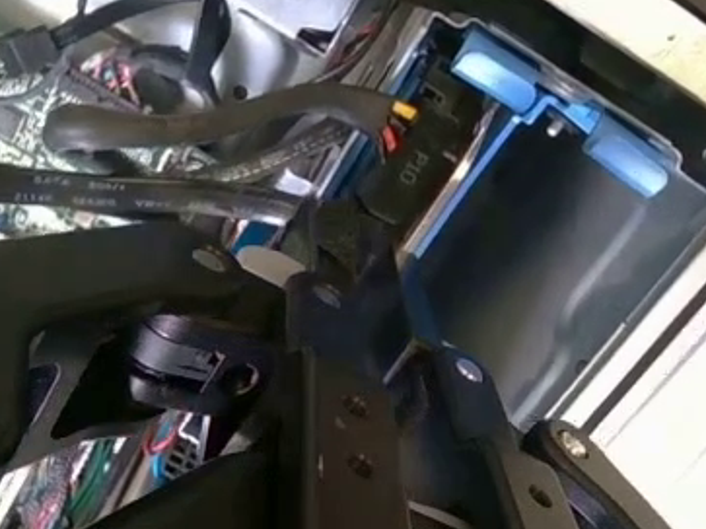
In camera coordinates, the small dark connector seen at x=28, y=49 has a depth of 25.7 cm.
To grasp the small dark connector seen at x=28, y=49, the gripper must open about 1.9 cm.
